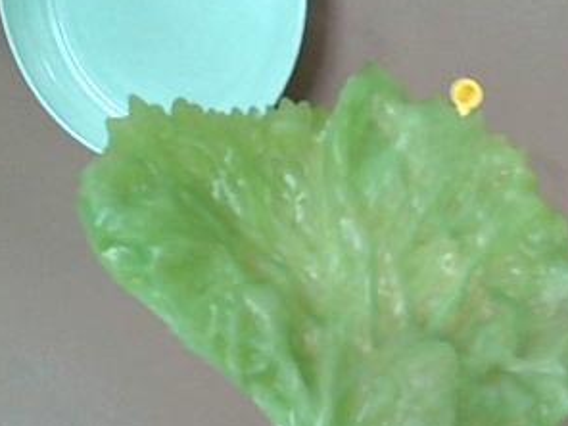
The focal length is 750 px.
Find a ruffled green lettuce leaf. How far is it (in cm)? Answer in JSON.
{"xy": [361, 286], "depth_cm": 14.7}
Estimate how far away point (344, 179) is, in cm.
15.3
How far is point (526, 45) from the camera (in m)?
0.381
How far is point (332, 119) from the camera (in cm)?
16.2
